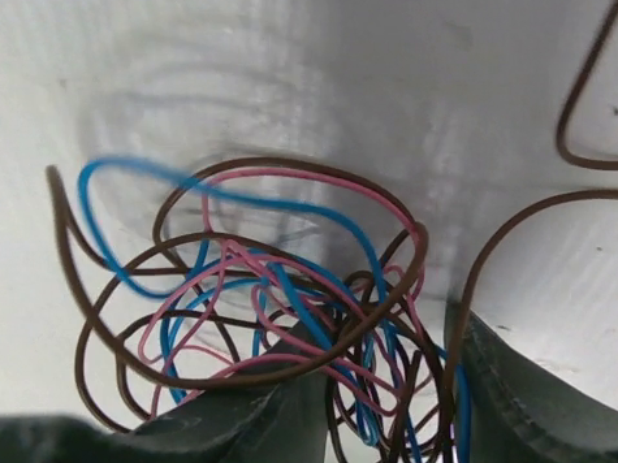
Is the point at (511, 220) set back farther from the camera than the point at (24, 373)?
No
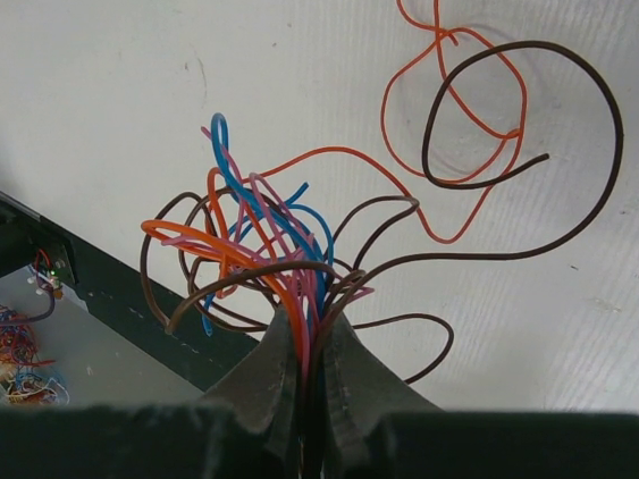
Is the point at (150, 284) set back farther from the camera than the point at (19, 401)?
No
